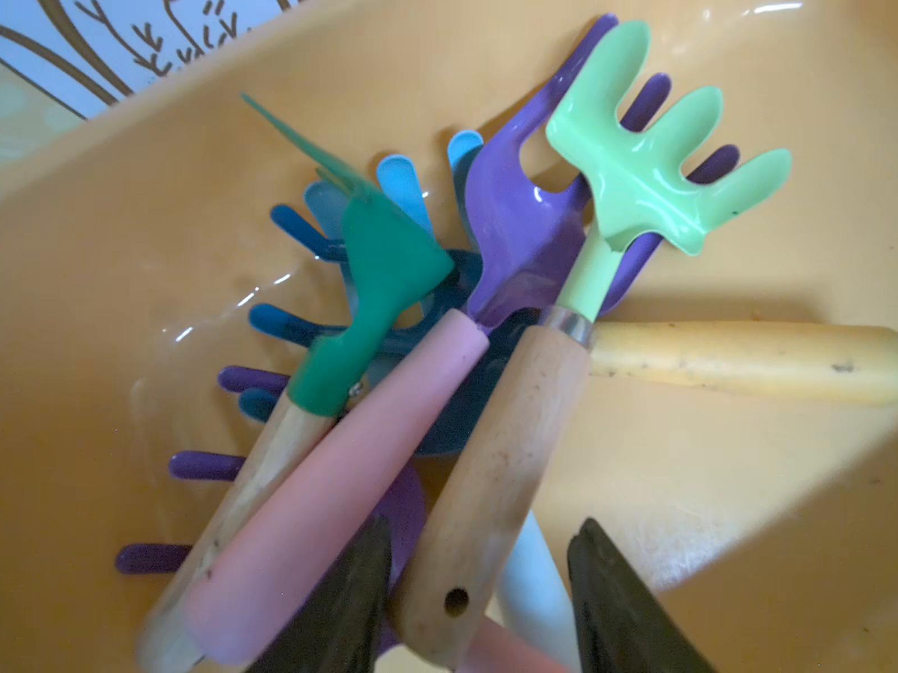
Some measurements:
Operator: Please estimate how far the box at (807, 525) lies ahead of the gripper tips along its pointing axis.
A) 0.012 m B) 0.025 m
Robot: B) 0.025 m
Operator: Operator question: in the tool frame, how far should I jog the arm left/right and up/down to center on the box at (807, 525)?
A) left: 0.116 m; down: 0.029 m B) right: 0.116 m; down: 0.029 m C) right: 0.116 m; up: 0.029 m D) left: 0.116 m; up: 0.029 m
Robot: B) right: 0.116 m; down: 0.029 m
